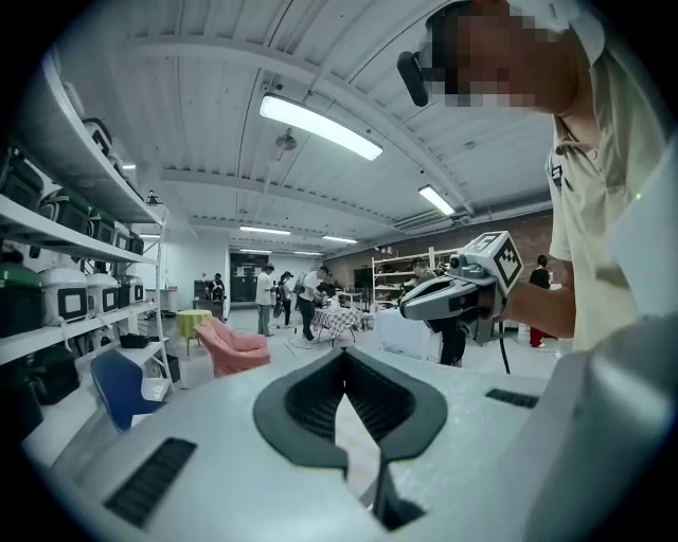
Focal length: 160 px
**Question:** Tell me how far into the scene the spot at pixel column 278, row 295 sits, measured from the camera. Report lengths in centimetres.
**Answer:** around 408 centimetres

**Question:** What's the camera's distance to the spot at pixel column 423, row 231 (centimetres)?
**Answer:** around 420 centimetres

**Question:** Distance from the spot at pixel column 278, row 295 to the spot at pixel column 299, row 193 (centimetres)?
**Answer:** around 267 centimetres

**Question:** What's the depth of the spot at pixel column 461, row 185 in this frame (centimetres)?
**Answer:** around 234 centimetres

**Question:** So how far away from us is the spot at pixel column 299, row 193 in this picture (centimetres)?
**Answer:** around 273 centimetres

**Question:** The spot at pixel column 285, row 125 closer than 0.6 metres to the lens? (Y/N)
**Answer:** N

